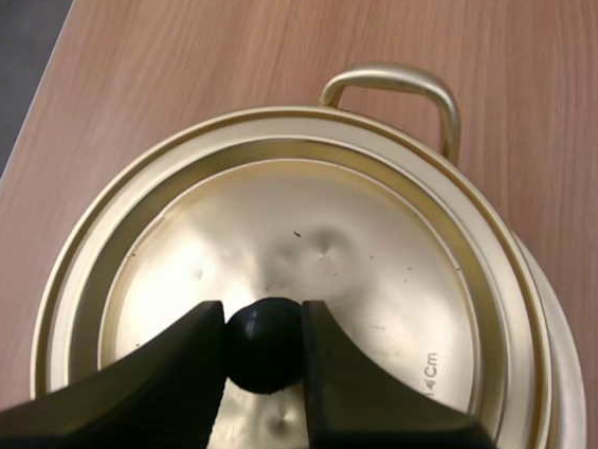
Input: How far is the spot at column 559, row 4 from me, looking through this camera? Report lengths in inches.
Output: 8.8
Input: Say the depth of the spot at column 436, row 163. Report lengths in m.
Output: 0.136
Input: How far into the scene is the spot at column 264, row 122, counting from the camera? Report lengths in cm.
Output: 14.7
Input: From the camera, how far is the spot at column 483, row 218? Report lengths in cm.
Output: 12.8
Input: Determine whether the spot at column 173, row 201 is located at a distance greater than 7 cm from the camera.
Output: Yes.
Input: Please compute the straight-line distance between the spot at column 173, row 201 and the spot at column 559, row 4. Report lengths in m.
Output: 0.237
